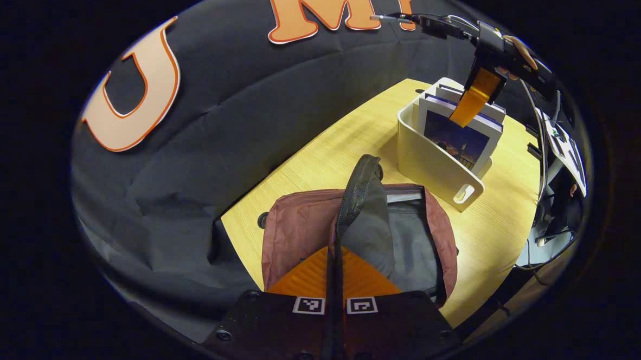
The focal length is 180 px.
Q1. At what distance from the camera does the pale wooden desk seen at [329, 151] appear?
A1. The pale wooden desk seen at [329, 151] has a depth from the camera of 56.2 cm.

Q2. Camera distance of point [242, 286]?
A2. Point [242, 286] appears at a camera distance of 41.3 cm.

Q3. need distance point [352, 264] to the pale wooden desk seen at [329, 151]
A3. The estimated distance from the pale wooden desk seen at [329, 151] to point [352, 264] is 48.7 cm.

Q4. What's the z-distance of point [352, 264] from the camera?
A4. Relative to the camera, point [352, 264] sits at a depth of 10.8 cm.

